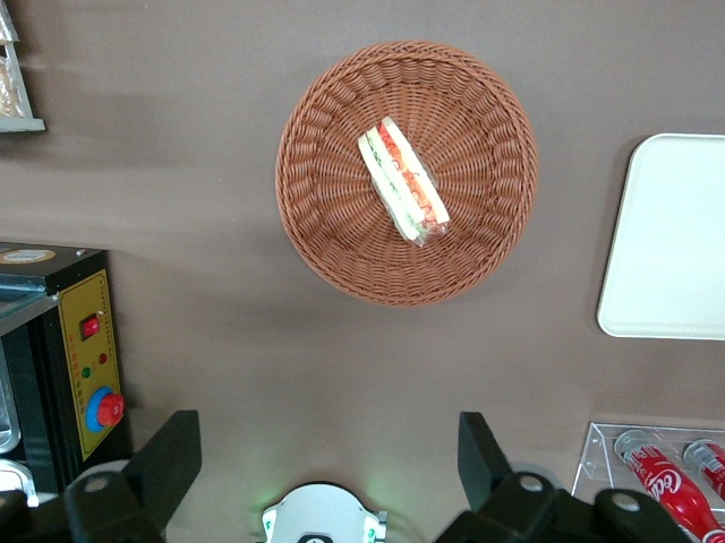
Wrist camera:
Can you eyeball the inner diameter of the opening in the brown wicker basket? 27 centimetres
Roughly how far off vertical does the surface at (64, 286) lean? 3°
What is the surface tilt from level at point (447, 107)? 7°
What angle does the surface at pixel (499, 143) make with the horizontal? 62°
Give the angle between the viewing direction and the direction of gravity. 18°
